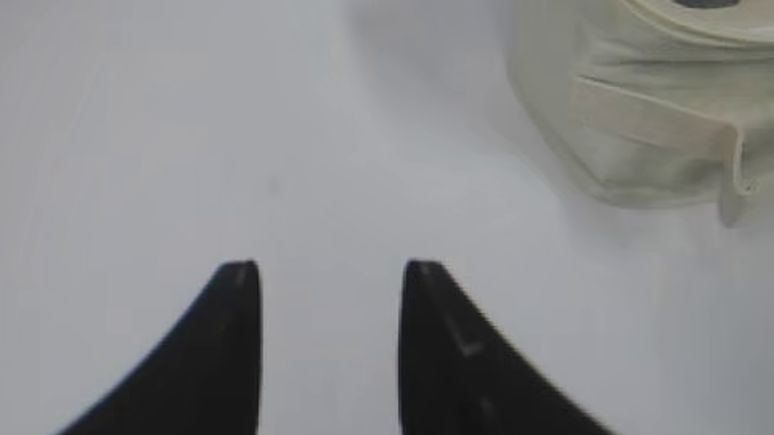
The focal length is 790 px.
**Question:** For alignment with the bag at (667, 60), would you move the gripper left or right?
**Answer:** Right.

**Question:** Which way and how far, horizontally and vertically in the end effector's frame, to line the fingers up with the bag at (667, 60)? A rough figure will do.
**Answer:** 0.16 meters to the right; 0.04 meters down.

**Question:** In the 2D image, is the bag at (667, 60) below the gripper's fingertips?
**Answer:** No.

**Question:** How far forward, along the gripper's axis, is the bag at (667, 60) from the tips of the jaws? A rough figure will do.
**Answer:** Roughly 0.26 meters.

